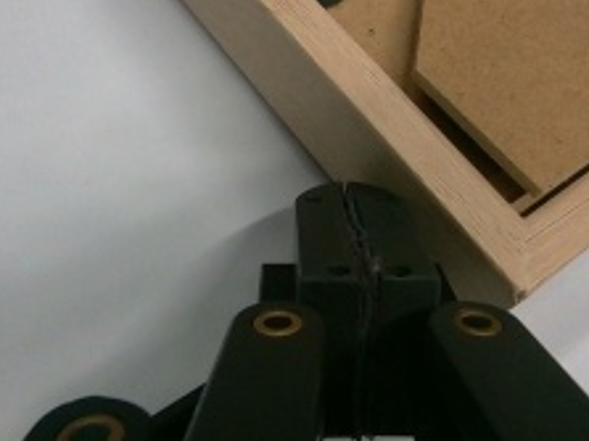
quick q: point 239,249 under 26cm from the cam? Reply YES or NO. YES
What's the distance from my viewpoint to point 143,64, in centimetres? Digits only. 13.1
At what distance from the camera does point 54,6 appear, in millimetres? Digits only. 136
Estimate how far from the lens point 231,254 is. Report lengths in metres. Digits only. 0.112
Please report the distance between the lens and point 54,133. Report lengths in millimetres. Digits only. 121
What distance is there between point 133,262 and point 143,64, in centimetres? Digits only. 4.9
